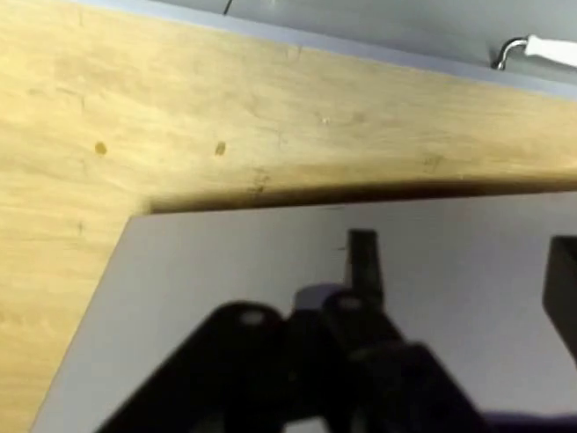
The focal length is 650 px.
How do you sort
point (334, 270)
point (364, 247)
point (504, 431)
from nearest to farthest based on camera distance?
point (504, 431) → point (364, 247) → point (334, 270)

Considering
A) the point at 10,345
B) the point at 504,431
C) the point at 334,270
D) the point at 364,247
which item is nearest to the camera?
the point at 504,431

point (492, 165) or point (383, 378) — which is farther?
point (492, 165)

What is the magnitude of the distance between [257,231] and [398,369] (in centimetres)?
40.8

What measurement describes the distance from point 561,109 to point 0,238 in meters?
0.494

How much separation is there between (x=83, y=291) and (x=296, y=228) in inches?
9.03

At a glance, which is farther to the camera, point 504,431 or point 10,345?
point 10,345

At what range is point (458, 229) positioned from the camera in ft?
1.591

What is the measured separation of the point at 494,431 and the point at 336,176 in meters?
0.456

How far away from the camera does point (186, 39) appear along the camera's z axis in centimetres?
48.0

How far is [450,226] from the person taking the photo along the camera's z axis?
489 millimetres

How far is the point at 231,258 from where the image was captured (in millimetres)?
478

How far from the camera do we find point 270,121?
20.21 inches

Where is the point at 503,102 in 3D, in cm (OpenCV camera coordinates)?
(16.7, -8.8, 48.9)

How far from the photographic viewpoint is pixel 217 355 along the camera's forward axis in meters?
0.109

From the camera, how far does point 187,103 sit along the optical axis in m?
0.509

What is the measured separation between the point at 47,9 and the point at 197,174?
0.540 ft

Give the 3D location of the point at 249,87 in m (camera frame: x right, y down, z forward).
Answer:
(-0.029, -0.099, 0.498)

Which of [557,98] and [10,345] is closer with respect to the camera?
[557,98]

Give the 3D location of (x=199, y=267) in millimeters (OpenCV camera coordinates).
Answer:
(-64, 37, 471)

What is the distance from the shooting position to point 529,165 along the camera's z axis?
51.9 cm

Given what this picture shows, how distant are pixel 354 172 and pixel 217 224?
12.1cm

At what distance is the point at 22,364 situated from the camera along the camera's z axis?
0.695 m
